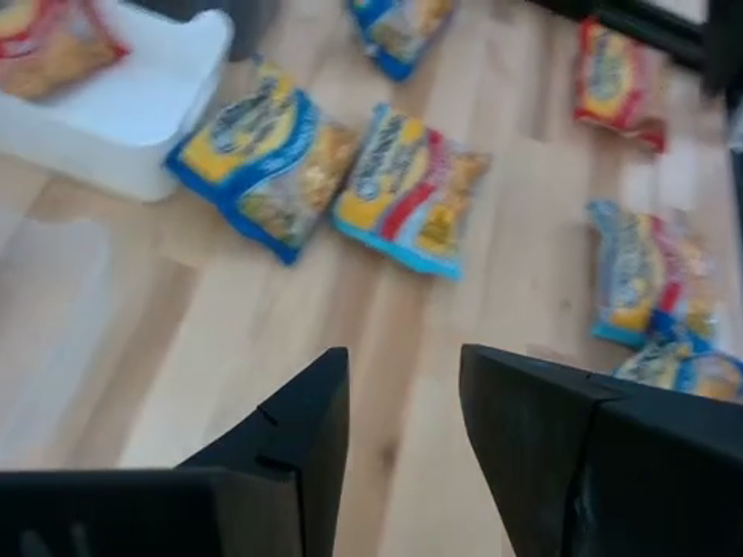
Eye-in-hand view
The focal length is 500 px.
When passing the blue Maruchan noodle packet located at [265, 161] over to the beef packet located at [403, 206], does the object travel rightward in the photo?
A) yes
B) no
A
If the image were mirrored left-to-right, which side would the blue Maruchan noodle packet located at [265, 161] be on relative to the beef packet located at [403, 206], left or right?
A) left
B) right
B
